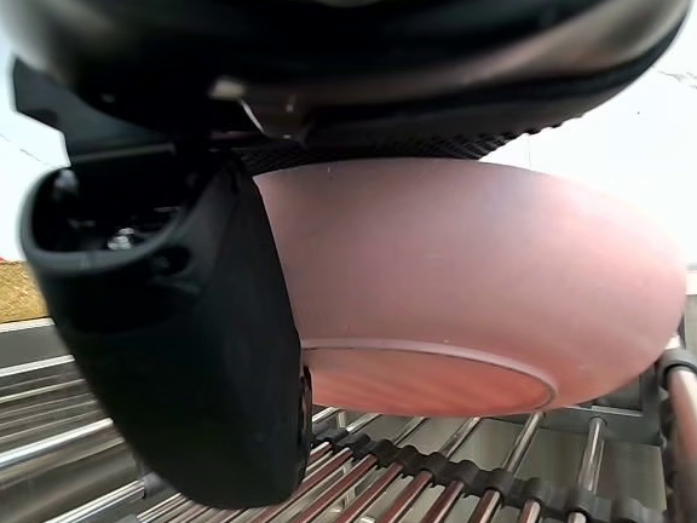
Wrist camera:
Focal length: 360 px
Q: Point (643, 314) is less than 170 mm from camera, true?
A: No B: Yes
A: B
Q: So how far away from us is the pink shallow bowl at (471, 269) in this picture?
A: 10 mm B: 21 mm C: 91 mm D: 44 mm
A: C
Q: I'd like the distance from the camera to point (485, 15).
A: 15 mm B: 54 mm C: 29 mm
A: B
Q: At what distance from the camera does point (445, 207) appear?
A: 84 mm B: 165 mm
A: A
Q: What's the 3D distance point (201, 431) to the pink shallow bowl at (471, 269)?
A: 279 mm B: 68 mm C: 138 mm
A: B
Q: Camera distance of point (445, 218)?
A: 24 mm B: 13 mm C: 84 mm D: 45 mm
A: C
